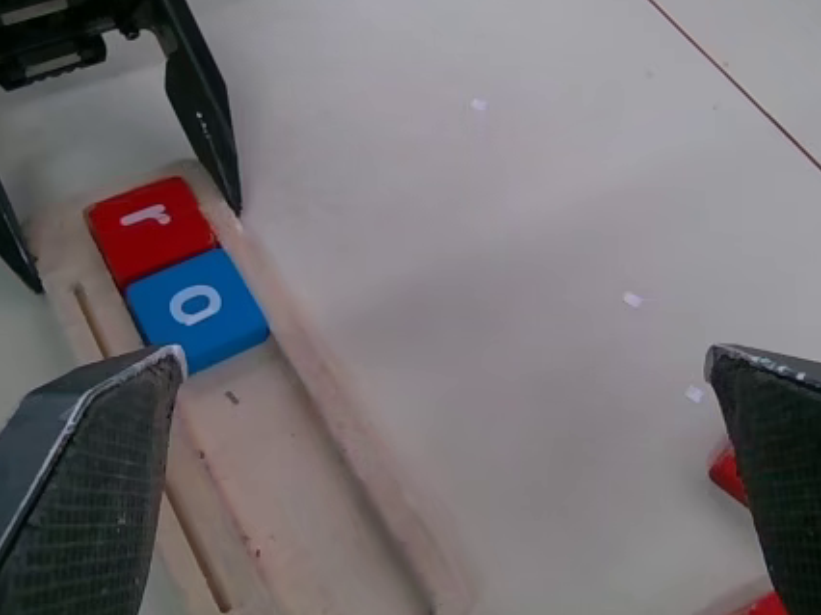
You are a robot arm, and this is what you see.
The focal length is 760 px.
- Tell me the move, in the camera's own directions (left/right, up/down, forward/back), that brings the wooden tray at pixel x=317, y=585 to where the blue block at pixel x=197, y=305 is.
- 0.037 m left, 0.070 m up, 0.032 m forward
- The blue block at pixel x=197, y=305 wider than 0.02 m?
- yes
